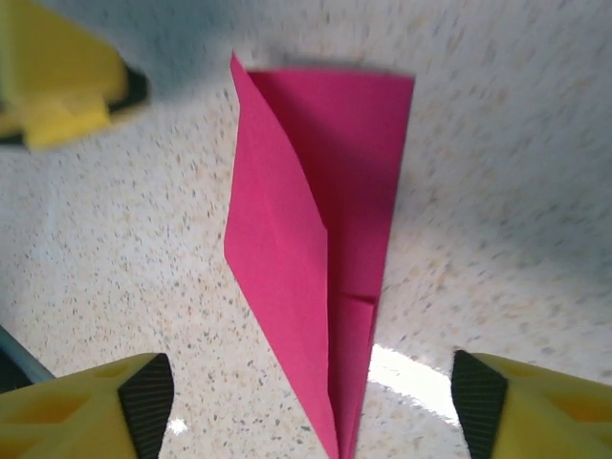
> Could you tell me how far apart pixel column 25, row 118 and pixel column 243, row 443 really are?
7.6 in
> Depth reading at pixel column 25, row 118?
4.9 in
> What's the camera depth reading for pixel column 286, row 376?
7.8 in
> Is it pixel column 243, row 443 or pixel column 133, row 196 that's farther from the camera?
Pixel column 133, row 196
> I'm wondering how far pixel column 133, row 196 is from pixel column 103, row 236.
1.8 in
